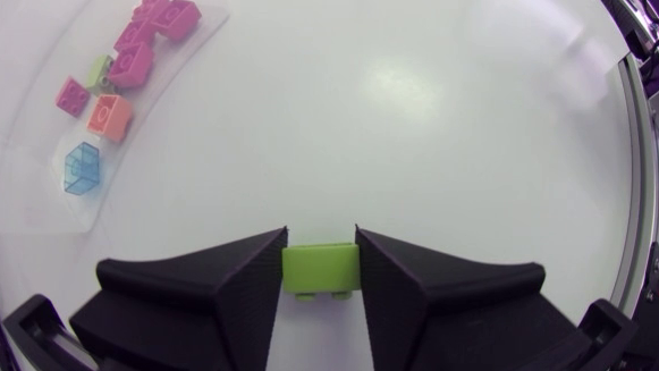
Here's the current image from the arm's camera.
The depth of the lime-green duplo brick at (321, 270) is 0.10 m.
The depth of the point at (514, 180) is 0.13 m.
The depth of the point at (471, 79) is 0.15 m.
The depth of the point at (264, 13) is 0.17 m.
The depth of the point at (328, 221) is 0.13 m.
